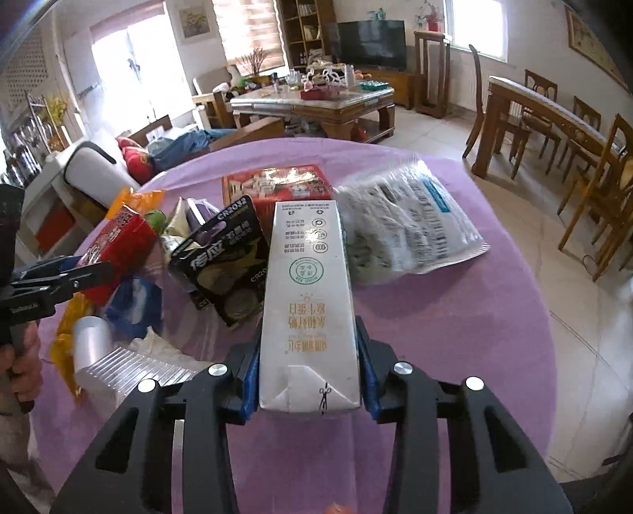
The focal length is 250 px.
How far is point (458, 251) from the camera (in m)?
0.16
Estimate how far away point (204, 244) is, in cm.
13.1
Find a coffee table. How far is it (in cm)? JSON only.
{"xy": [317, 103], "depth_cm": 141.7}
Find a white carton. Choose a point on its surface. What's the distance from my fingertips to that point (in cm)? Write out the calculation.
Where the fingertips would meet: at (313, 332), depth ≈ 12.9 cm
White carton: at (309, 301), depth ≈ 10.1 cm
Forward = object depth - fingertip depth = 10.1 - 12.9 = -2.8 cm
Right of the fingertips ≈ -0.2 cm
Down from the fingertips ≈ -2.1 cm
Straight-line distance = √(forward² + right² + down²) = √((-2.8)² + (-0.2)² + (-2.1)²) = 3.5 cm
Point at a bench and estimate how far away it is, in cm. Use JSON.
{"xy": [455, 316], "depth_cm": 13.3}
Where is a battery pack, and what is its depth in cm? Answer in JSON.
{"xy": [226, 261], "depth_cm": 14.0}
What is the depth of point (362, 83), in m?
1.55
